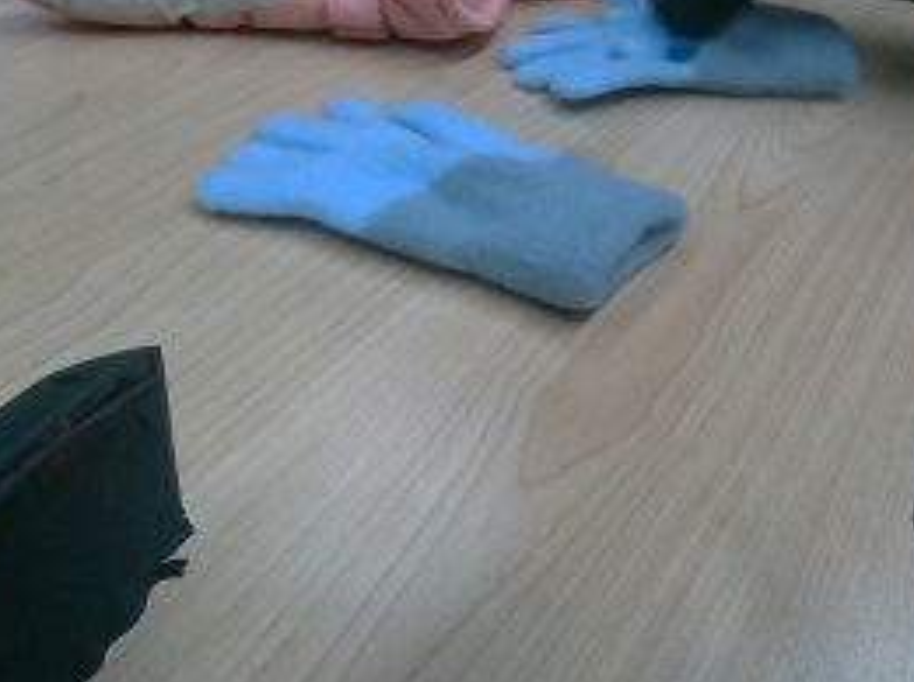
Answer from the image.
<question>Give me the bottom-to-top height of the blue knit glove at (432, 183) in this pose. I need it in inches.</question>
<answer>About 0.6 in</answer>
